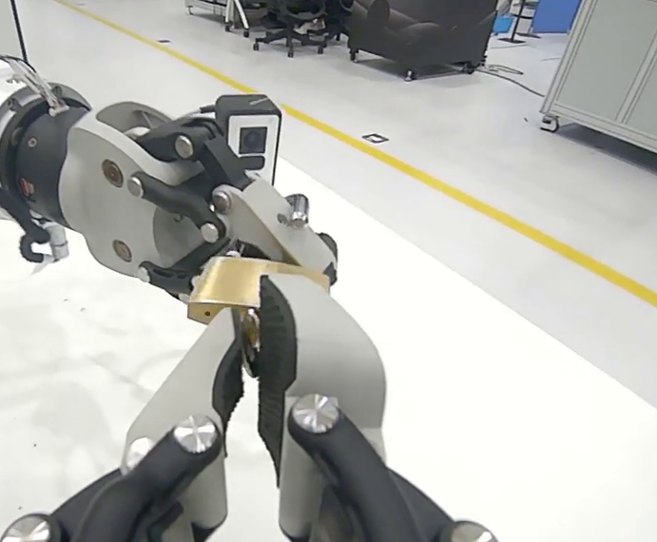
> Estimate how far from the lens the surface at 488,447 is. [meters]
0.335 m
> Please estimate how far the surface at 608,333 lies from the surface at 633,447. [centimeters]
138.5 cm
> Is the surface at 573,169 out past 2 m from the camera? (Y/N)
Y
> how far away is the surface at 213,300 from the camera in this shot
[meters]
0.154 m
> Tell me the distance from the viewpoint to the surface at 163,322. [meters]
0.390 m
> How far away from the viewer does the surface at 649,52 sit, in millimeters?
2634 mm
